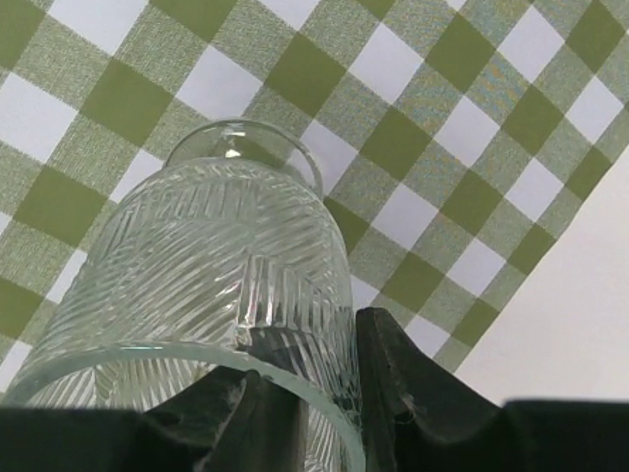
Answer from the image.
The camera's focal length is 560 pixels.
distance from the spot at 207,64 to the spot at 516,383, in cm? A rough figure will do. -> 24 cm.
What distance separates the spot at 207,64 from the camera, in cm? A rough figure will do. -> 21 cm.
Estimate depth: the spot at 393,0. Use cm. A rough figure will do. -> 22 cm.
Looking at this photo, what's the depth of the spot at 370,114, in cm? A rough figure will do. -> 24 cm.
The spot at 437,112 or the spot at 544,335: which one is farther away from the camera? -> The spot at 544,335.
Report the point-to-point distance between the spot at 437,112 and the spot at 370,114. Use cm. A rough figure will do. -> 3 cm.
